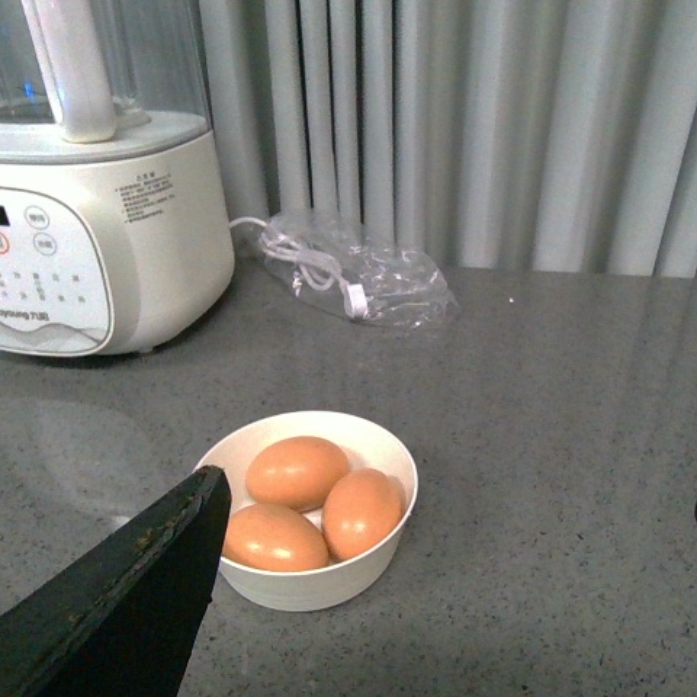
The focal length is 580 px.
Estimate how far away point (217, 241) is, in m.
0.528
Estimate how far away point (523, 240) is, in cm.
70.7
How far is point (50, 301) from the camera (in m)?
0.423
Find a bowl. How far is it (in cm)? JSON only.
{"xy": [299, 591], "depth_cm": 26.3}
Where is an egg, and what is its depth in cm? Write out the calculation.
Pixel: (294, 472)
Opposite edges: (253, 461), (338, 480)
Size in pixels = sqrt((338 - 253)^2 + (480 - 461)^2) = 87 px
Physical size: about 4.9 cm
Distance from the camera = focal length * physical size / size in pixels = 580 * 4.9 / 87 = 32.7 cm
